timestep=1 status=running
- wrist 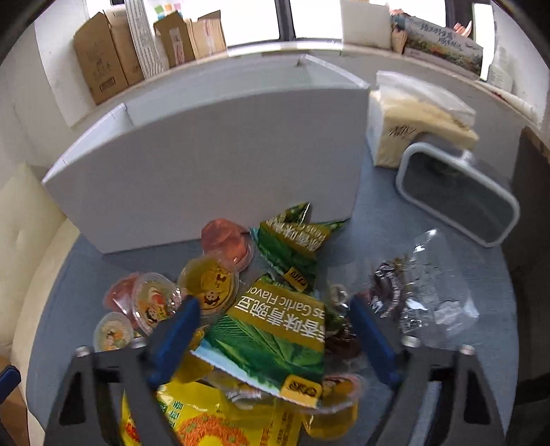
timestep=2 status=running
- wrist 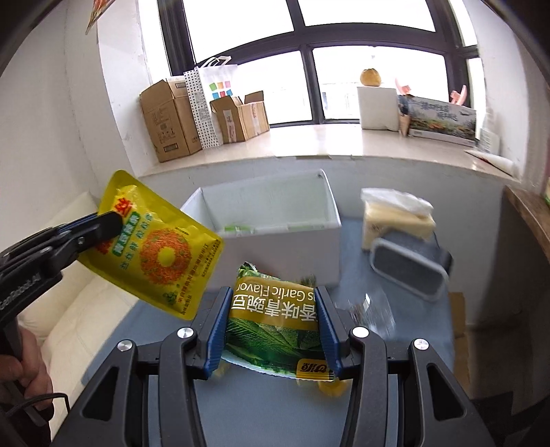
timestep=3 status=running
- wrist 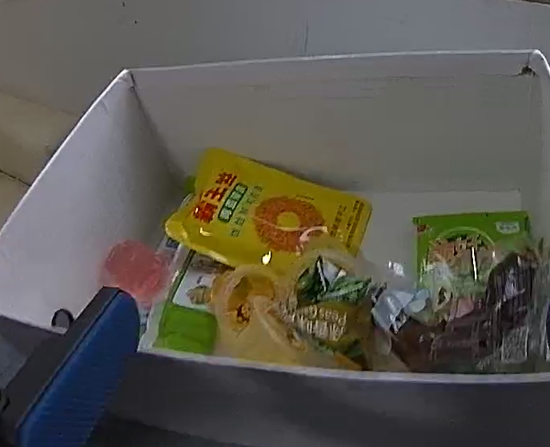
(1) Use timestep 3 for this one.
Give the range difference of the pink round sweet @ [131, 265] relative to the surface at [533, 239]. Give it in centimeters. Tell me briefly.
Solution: Approximately 6cm.
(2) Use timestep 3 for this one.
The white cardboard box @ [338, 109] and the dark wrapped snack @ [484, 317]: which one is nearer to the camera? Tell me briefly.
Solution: The dark wrapped snack is closest.
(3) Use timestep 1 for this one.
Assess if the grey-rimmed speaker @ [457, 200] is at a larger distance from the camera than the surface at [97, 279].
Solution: Nope.
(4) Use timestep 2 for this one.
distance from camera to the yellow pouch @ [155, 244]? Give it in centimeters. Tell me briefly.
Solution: The depth is 15cm.
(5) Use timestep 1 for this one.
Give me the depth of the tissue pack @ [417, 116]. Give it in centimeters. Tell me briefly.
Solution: Close to 17cm.
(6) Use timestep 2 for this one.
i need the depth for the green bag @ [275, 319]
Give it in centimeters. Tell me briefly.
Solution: Roughly 10cm from the viewpoint.
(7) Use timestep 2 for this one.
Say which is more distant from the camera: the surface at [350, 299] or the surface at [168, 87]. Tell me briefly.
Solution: The surface at [168, 87], by depth.
